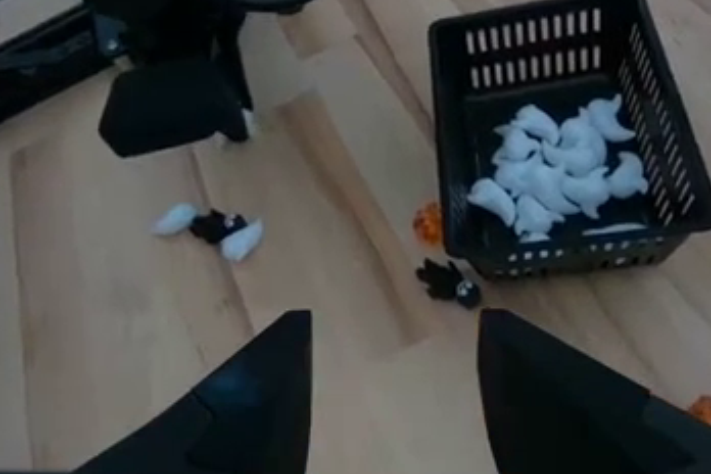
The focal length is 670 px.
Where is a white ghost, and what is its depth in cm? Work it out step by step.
Location: (487, 197)
Edges: (472, 185), (515, 213)
Size in pixels = sqrt((515 - 472)^2 + (213 - 185)^2) = 51 px
True size: about 2.6 cm
Distance from the camera = focal length * true size / size in pixels = 670 * 2.6 / 51 = 34.2 cm
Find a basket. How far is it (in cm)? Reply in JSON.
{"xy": [552, 54], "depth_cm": 38.2}
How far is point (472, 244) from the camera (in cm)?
32.8
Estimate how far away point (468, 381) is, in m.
0.32
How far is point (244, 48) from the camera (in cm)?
50.2
